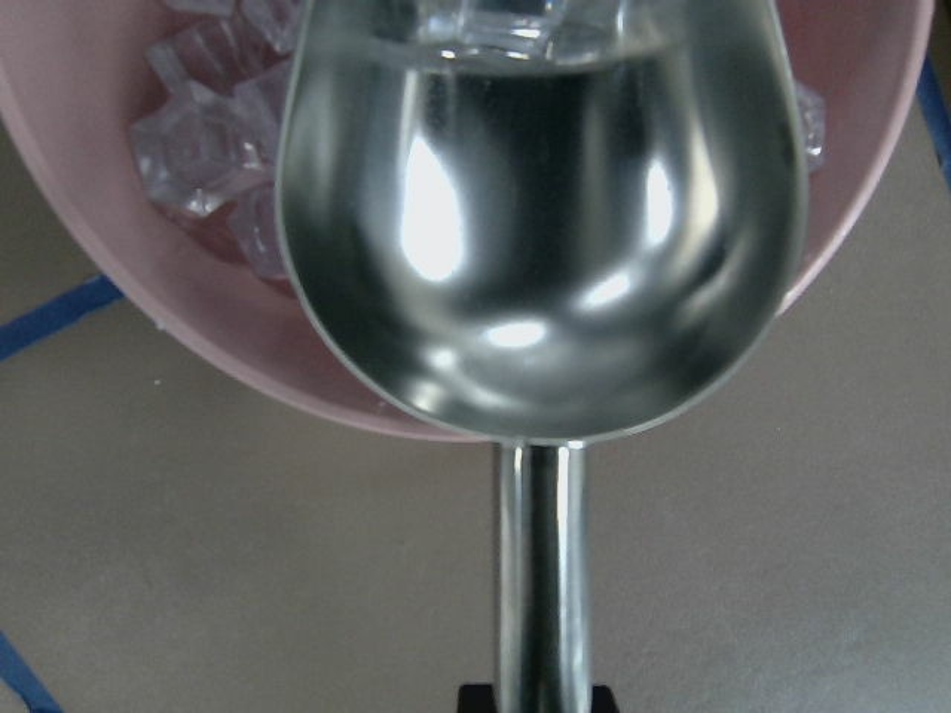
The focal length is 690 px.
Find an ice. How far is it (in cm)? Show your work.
Location: (196, 155)
Opposite edges: (142, 180), (245, 121)
Size in the image = sqrt((245 - 142)^2 + (180 - 121)^2) = 119 px
True size ≈ 3.0 cm
Distance = focal length * true size / size in the image = 690 * 3.0 / 119 = 17.4 cm
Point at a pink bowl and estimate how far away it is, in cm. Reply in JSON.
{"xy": [78, 80], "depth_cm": 15.3}
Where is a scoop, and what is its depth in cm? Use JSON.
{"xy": [543, 199], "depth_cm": 12.9}
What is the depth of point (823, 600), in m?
0.29
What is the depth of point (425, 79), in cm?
13.0
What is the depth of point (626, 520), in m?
0.27
